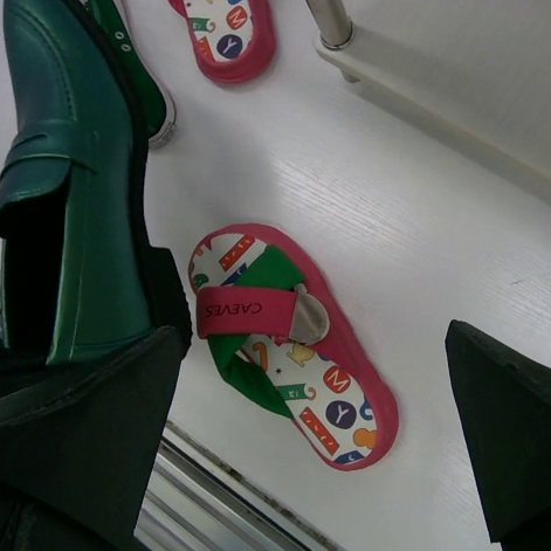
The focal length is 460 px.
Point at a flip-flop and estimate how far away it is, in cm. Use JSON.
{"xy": [262, 273], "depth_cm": 39.8}
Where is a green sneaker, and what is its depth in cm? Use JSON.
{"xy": [107, 7], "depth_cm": 47.6}
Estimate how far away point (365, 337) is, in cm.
42.8
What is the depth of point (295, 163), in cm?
45.5
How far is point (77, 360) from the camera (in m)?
0.258
